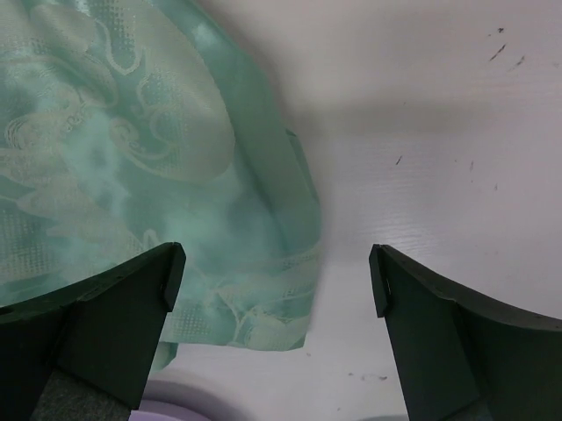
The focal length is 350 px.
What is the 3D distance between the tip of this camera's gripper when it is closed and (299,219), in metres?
0.06

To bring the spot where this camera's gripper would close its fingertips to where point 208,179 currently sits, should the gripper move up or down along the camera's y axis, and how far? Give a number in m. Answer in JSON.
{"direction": "up", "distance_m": 0.034}

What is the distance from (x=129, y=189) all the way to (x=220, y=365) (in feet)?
0.50

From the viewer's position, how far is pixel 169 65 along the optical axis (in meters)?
0.16

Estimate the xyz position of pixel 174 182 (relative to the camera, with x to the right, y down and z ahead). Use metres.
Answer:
(-0.061, -0.013, 0.184)

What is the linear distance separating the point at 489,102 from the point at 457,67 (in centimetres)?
2.8

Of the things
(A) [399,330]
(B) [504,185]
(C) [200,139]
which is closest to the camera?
(A) [399,330]

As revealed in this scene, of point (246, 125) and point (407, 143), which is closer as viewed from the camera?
point (246, 125)

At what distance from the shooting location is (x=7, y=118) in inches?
6.66

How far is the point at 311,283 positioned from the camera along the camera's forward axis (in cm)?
22.8

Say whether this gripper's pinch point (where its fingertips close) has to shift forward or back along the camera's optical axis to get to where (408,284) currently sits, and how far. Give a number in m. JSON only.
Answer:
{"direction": "back", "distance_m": 0.039}

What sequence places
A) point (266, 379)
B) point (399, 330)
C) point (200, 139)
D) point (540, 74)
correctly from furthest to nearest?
point (266, 379), point (540, 74), point (200, 139), point (399, 330)

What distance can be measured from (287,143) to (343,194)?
51mm

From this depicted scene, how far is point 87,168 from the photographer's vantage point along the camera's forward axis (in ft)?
0.61

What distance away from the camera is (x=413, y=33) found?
18.8cm

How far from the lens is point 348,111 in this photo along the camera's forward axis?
0.660 ft

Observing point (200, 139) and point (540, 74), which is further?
point (540, 74)

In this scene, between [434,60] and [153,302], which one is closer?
[153,302]

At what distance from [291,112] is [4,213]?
16.7cm

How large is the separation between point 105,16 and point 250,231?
12.6cm

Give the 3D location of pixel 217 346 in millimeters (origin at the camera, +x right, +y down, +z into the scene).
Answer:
(-53, 104, 256)

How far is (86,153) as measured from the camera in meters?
0.18

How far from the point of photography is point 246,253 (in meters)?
0.20

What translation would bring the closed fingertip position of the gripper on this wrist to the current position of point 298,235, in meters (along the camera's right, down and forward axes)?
(0.011, -0.002, 0.059)

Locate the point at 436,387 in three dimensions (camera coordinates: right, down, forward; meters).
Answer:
(0.039, 0.047, 0.089)

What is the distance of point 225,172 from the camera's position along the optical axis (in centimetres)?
18.3

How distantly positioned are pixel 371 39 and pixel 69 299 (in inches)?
7.27
